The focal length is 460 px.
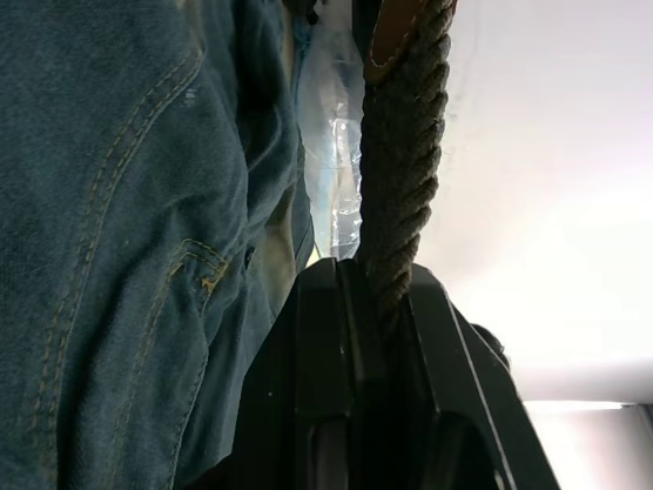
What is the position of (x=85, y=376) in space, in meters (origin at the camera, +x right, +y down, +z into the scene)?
(-0.074, 0.040, 0.142)

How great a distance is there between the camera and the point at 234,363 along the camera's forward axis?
0.25 m

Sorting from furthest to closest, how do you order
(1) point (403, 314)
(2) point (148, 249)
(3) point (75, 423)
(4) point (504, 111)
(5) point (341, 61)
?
1. (4) point (504, 111)
2. (5) point (341, 61)
3. (2) point (148, 249)
4. (3) point (75, 423)
5. (1) point (403, 314)

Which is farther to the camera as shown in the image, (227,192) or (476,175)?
(476,175)

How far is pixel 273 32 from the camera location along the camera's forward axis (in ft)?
1.13

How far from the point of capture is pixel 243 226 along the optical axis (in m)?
0.25

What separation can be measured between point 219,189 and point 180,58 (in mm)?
64

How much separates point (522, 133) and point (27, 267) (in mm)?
852

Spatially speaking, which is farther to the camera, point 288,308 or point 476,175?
point 476,175

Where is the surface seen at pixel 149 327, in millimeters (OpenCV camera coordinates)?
(-68, 32, 179)

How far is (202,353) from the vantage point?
214mm

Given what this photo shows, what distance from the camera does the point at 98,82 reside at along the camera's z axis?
138 mm

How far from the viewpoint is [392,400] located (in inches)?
2.46

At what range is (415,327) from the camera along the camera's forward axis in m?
0.07

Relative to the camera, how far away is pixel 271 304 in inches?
12.86

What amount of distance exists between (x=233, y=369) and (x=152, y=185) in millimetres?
115

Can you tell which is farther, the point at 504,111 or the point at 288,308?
the point at 504,111

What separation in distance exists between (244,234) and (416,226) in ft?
0.63

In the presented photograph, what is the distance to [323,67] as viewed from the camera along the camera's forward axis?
0.56 meters

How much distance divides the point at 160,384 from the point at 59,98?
111mm

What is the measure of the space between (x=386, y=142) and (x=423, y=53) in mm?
14

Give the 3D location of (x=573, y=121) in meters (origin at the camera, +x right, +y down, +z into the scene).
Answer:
(0.433, -0.216, 0.797)

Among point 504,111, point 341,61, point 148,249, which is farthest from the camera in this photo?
point 504,111
